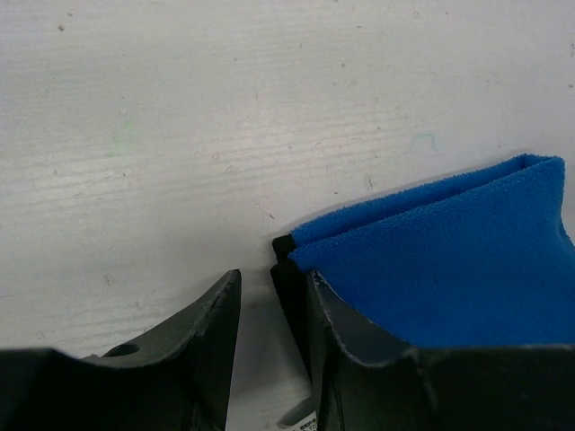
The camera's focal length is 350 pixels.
Would the tool's pointing direction hit within 50 millimetres of the blue towel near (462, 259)? -> No
Would the tool's pointing direction hit within 50 millimetres of the small blue pen stroke near (428, 138)? -> No
Could you estimate how far the small blue pen stroke near (428, 138) is from the camera? Report lengths in millimeters. Roughly is fine. Spell it out. -> One hundred seventy-four millimetres
Going 20 millimetres along the direction the fingers point: short of the blue towel still? -> No
